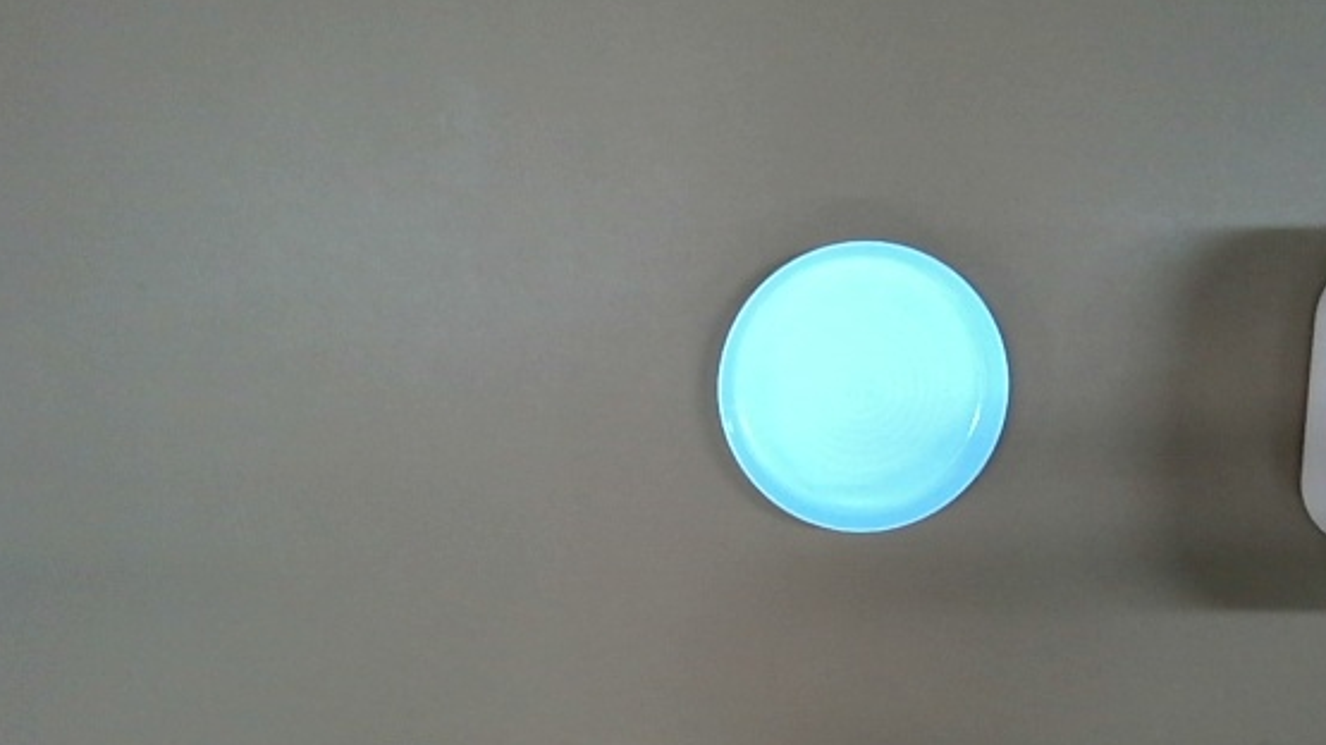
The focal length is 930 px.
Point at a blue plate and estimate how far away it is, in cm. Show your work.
Position in the image: (863, 373)
Edge pixels: (760, 490), (966, 284)
Size in the image = √((966 − 760)² + (490 − 284)²) = 291 px
Physical size ≈ 18.6 cm
Depth = focal length × physical size ÷ size in the image = 930 × 18.6 ÷ 291 = 59.4 cm
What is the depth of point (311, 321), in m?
0.598
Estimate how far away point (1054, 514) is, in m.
0.625
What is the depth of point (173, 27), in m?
0.572
